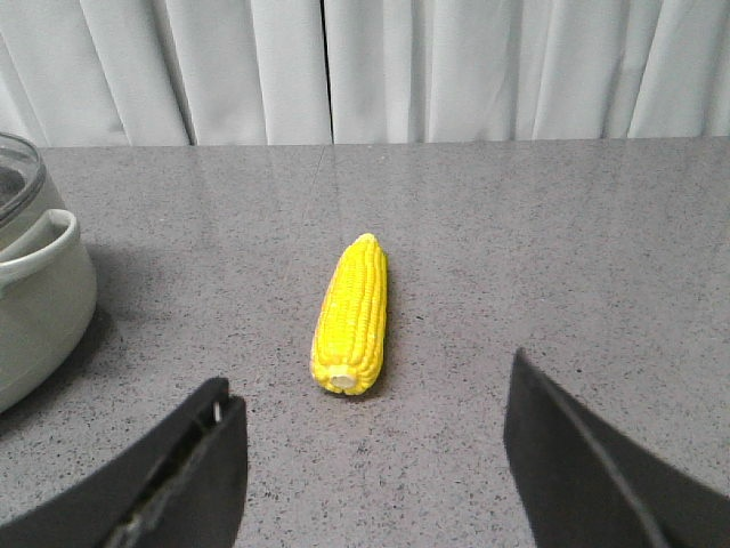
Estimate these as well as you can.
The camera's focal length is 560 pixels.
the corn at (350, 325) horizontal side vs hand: left
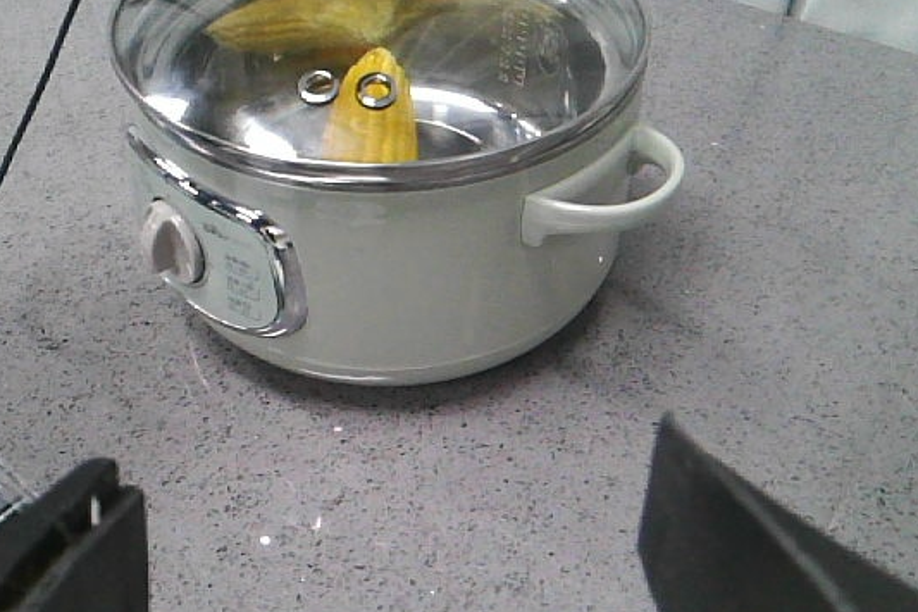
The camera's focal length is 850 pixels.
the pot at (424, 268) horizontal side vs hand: right
